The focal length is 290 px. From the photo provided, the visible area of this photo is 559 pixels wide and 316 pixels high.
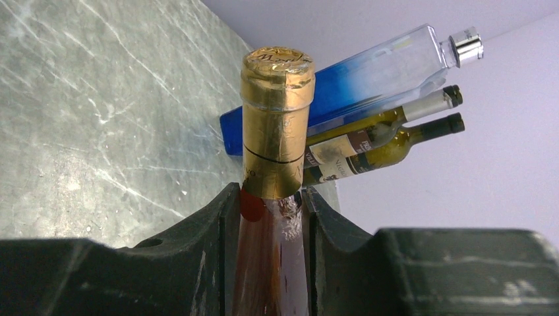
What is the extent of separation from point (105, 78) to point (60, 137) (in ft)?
0.25

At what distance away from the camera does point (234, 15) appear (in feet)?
1.63

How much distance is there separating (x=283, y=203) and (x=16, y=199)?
18.6 cm

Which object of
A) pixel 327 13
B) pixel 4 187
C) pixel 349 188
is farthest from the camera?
pixel 349 188

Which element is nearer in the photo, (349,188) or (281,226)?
(281,226)

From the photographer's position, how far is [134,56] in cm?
30.3

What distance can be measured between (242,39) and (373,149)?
30.9 centimetres

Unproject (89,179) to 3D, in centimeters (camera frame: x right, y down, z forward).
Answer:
(-15.8, 1.9, 23.0)

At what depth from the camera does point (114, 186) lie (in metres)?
0.25

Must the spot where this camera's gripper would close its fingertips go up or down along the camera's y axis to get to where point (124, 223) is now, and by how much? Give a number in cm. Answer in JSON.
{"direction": "down", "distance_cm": 3.9}

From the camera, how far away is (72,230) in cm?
20.9

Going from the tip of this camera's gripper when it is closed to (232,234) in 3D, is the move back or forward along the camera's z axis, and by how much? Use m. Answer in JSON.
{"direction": "back", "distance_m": 0.036}

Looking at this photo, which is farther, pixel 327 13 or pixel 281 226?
pixel 327 13

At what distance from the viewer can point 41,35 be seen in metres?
0.23

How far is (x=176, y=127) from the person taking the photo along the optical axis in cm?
32.7

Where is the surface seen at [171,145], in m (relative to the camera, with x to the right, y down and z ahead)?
(-0.124, -0.012, 0.312)

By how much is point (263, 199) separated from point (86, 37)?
25.3 centimetres

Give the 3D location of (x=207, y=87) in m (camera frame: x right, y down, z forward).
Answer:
(-0.107, -0.096, 0.396)

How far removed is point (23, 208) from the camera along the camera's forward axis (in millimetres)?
189

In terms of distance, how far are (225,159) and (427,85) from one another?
0.845 ft

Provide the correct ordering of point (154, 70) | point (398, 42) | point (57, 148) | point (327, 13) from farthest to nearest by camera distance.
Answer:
point (327, 13) → point (154, 70) → point (398, 42) → point (57, 148)

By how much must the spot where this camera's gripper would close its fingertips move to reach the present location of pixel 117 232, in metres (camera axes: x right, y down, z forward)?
(-0.134, 0.045, 0.088)

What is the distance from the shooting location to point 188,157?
0.33 meters

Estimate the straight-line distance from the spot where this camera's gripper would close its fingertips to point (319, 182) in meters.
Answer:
0.37

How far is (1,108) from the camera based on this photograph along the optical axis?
19.4 centimetres

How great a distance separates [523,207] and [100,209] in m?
0.70
